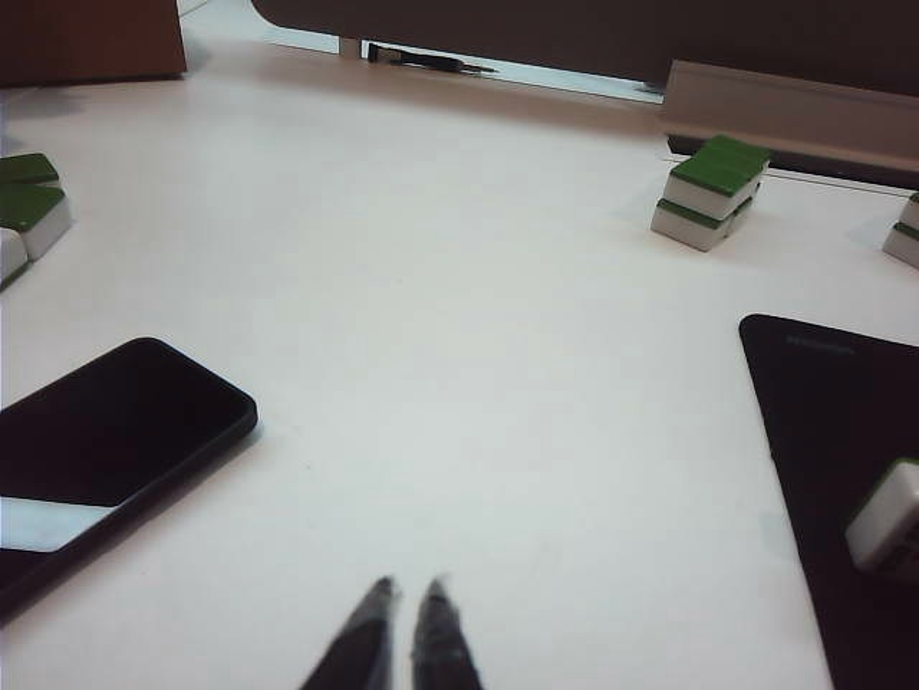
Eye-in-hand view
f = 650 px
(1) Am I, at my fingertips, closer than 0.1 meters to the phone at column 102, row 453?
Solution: No
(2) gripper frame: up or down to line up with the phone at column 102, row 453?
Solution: Down
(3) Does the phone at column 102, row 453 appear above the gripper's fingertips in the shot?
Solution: Yes
